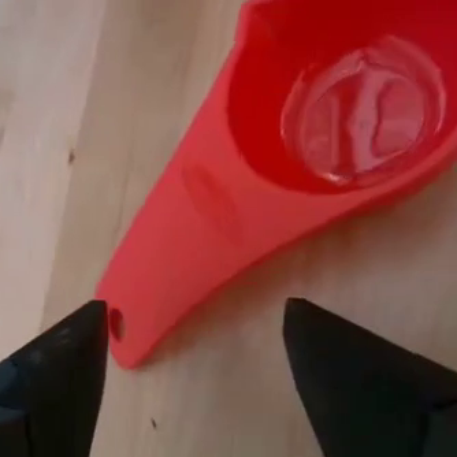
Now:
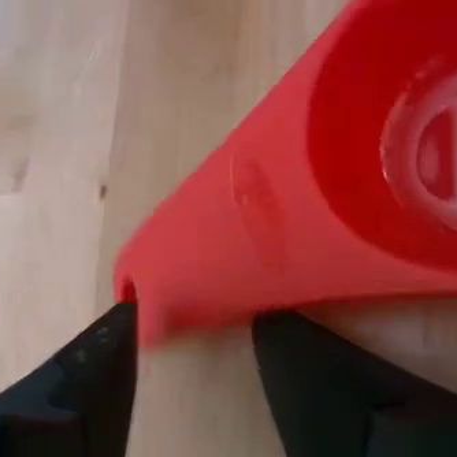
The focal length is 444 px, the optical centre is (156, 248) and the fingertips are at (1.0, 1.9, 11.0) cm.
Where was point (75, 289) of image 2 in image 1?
[40, 246]
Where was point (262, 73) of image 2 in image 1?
[208, 75]
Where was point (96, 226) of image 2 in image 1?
[63, 187]
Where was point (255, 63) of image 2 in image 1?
[204, 67]
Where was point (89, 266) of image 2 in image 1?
[54, 221]
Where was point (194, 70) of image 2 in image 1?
[157, 65]
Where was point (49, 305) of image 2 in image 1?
[15, 257]
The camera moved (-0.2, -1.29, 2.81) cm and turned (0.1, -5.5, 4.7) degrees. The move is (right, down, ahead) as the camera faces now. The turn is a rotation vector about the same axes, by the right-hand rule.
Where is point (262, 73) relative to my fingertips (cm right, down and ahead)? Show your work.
Same point in image 1: (208, 75)
Lens distortion: small
Without the rotation = (208, 75) rotated by (-0.1, 5.5, -4.7) degrees = (237, 68)
Shift in x = 237 - 262 = -25 px
Pixels from centre = 237 - 156 = 81 px
Depth = (focal length * move right - pixels from centre * move ahead) / shift = (444 * (-0.2) - 81 * 2.81) / (-25) = (-88.8 - 227.61) / (-25) = -316.41 / (-25) = 12.7 cm
Right of the camera = (x - centre x) * depth / focal length = (262 - 156) * 12.7 / 444 = 3.0 cm
Down from the camera = (y - centre y) * depth / focal length = (73 - 248) * 12.7 / 444 = -5.0 cm
From the fingertips = (right, down, depth) - fingertips = (3.0, -5.0, 12.7) - (1.0, 1.9, 11.0) = (2.0, -6.9, 1.7) cm
Between the fingers? no
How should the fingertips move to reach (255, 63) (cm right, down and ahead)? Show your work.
Same point in image 1: (204, 67)
Lens distortion: small
Without the rotation = (204, 67) rotated by (-0.1, 5.5, -4.7) degrees = (232, 60)
Shift in x = 232 - 255 = -23 px
Pixels from centre = 232 - 156 = 76 px
Depth = (focal length * move right - pixels from centre * move ahead) / shift = (444 * (-0.2) - 76 * 2.81) / (-23) = (-88.8 - 213.56) / (-23) = -302.36 / (-23) = 13.1 cm
Right of the camera = (x - centre x) * depth / focal length = (255 - 156) * 13.1 / 444 = 2.9 cm
Down from the camera = (y - centre y) * depth / focal length = (63 - 248) * 13.1 / 444 = -5.5 cm
From the fingertips = (right, down, depth) - fingertips = (2.9, -5.5, 13.1) - (1.0, 1.9, 11.0) = (1.9, -7.4, 2.1) cm
Between the fingers? no
